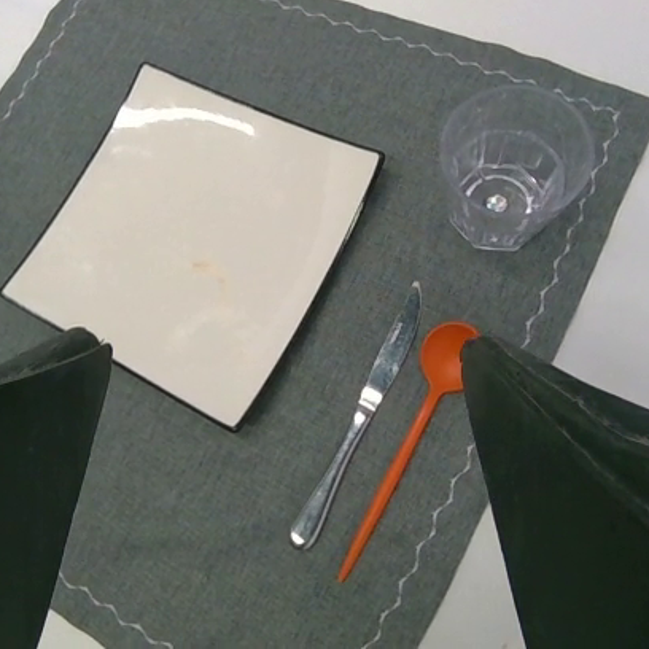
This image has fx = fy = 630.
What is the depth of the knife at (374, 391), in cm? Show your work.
True size ≈ 17.8 cm
Edges: (297, 548), (421, 297)
Size in the image = √((421 − 297)² + (548 − 297)²) = 280 px
Distance from the camera = focal length × true size / size in the image = 630 × 17.8 / 280 = 40.0 cm
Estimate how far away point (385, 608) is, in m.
0.37
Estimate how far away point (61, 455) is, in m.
0.12
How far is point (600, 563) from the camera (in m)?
0.08
